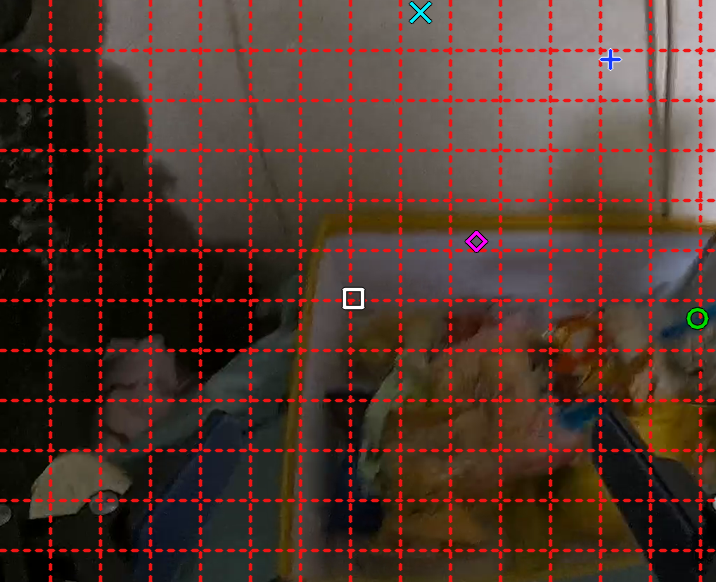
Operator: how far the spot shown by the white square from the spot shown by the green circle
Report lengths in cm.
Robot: 27.7 cm.
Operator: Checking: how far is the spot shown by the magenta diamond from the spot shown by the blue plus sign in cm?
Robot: 15.6 cm.
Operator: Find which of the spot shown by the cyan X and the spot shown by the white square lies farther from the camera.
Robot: The spot shown by the white square.
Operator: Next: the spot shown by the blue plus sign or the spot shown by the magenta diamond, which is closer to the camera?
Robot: The spot shown by the blue plus sign.
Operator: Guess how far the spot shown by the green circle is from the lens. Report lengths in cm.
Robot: 25.4 cm.
